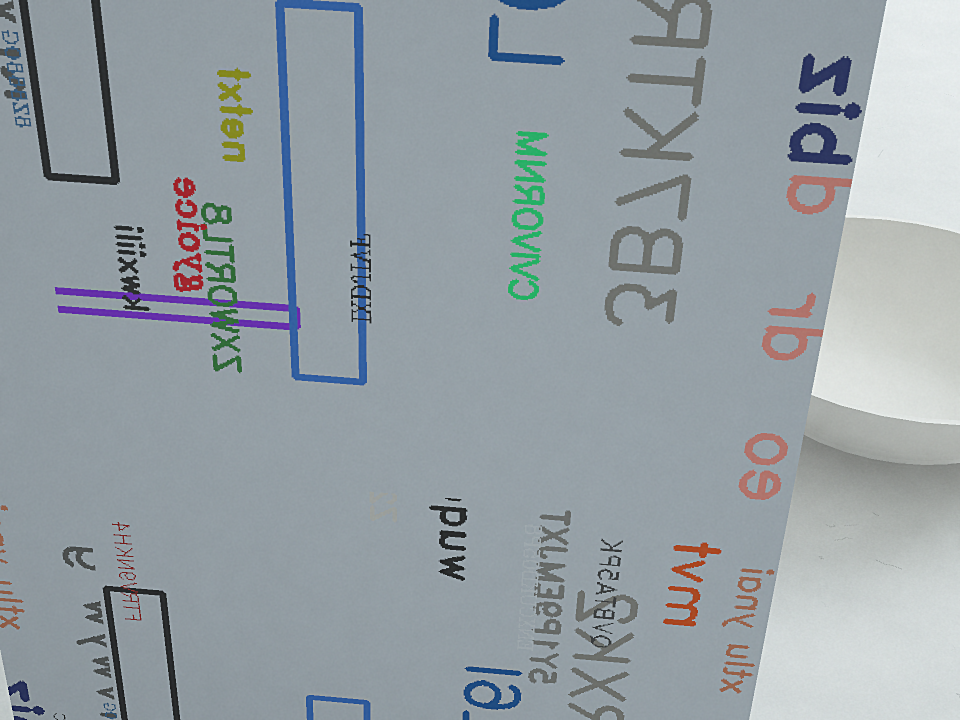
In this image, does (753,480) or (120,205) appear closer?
(120,205)

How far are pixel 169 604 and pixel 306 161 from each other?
4.96 inches

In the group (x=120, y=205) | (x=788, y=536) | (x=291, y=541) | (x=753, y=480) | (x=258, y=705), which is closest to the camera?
(x=120, y=205)

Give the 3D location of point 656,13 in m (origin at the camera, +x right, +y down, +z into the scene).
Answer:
(0.032, -0.063, 0.257)

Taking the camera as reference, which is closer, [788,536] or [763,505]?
[763,505]

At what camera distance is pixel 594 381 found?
300 millimetres

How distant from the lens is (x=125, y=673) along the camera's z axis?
1.178 ft

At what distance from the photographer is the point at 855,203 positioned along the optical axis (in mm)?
786

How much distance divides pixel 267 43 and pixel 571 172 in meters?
0.063

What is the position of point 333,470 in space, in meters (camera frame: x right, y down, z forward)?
(-0.033, 0.025, 0.319)

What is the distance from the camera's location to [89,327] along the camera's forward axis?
0.997 feet

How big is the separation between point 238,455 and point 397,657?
2.69 inches

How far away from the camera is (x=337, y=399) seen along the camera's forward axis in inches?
12.14

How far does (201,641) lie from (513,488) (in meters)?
0.093

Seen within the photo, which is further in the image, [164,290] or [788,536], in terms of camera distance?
[788,536]

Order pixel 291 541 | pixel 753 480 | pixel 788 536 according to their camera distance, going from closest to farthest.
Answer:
1. pixel 753 480
2. pixel 291 541
3. pixel 788 536

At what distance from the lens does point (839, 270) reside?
662 mm

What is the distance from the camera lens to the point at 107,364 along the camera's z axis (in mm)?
309

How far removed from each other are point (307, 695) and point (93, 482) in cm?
7.9

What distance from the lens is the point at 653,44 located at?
26.0cm

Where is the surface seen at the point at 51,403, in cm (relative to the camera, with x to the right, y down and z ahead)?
(-9.6, 1.0, 31.6)

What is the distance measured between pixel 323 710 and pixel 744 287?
0.519 feet

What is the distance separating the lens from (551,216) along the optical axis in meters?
0.280
